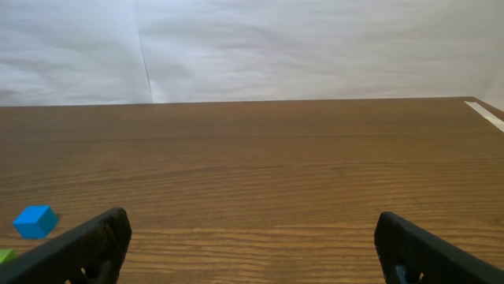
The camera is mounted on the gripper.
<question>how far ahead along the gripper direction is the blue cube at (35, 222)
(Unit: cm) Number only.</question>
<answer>13.7</answer>
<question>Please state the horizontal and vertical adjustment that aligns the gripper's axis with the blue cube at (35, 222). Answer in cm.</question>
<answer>left 24.8; down 14.2</answer>
